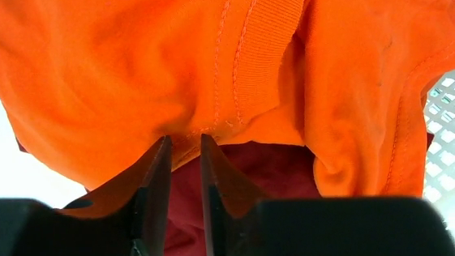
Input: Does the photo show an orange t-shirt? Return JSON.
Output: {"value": true}
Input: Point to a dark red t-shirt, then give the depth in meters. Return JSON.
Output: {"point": [261, 171], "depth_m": 0.183}
